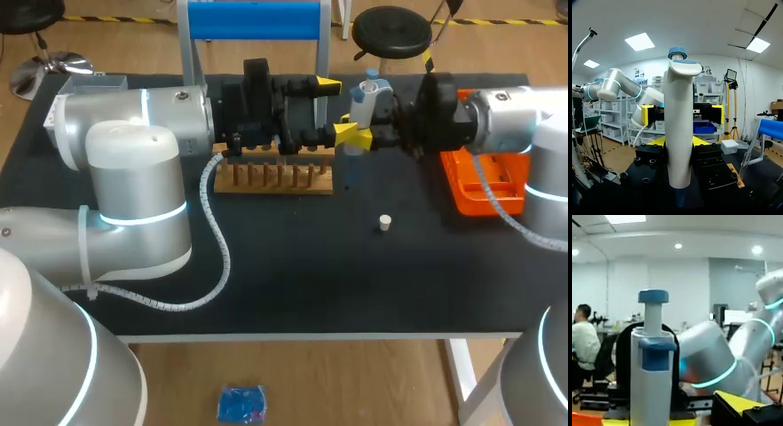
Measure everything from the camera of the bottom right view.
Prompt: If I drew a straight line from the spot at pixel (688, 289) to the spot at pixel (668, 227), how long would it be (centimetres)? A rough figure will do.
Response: 204

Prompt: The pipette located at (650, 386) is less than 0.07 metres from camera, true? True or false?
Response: false

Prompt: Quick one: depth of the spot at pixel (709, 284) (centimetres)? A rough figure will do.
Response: 539

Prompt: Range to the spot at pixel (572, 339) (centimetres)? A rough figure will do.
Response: 214

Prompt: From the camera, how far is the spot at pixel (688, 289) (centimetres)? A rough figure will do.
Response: 534

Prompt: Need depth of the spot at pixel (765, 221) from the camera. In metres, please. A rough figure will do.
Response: 3.11

